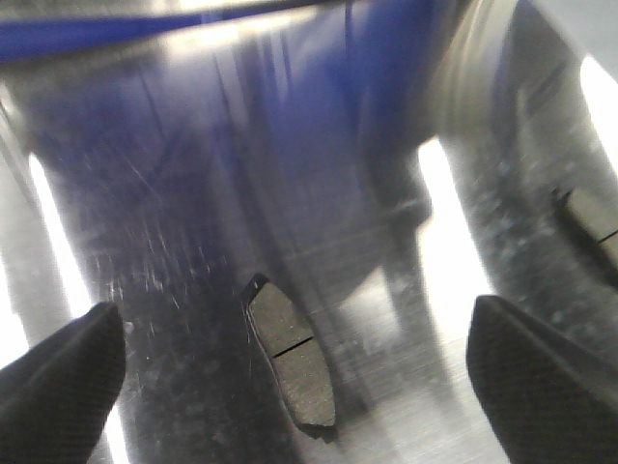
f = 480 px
I'd like to know which is nearer the camera: the spot at (564, 78) or the spot at (602, 305). the spot at (602, 305)
Find the depth of the spot at (146, 146). No need to be exact. about 40 cm
camera to the spot at (236, 24) distance pls
No need to be exact. about 48 cm
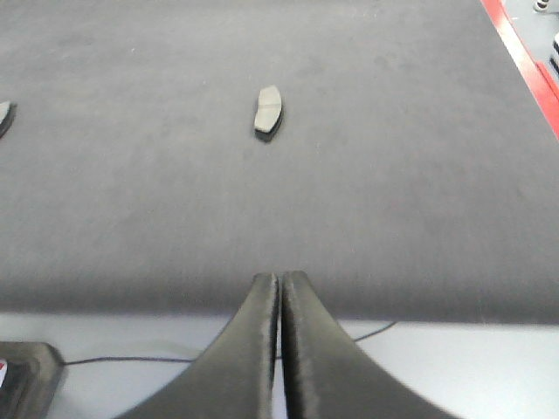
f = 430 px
I'd like to know which is nearer the camera: the spot at (317, 377) or the spot at (59, 110). the spot at (317, 377)
Find the depth of the spot at (137, 55). No need to be exact. about 74 cm
camera to the spot at (501, 236) distance pls
No need to be exact. about 44 cm
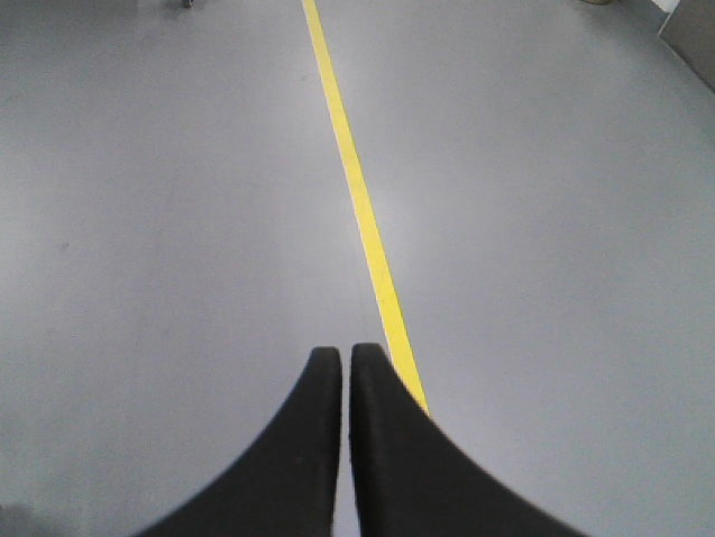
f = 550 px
I'd like to know which is nearer the camera: the spot at (60, 194) or the spot at (330, 137). the spot at (60, 194)
Find the depth of the spot at (35, 439). No need to be exact. about 105 cm
camera to the spot at (238, 121) distance pls
No need to be exact. about 172 cm
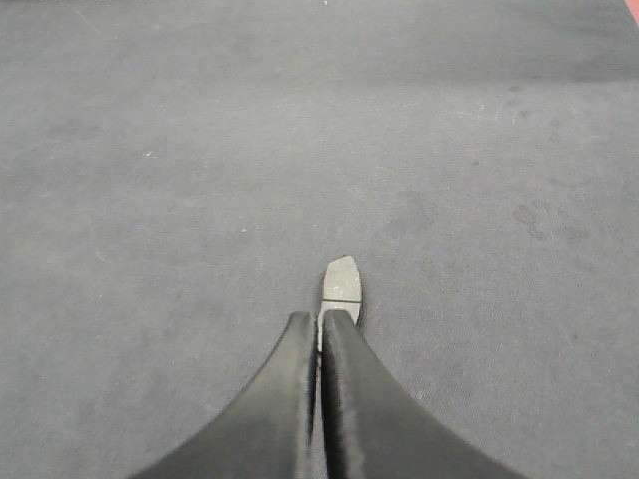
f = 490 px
I'd like to know which is nearer the camera: the spot at (429, 350) or the spot at (95, 144). the spot at (429, 350)
Find the depth of the spot at (329, 299). No need to be exact. about 42 cm
camera to the spot at (382, 171) distance pls
No need to be exact. about 53 cm
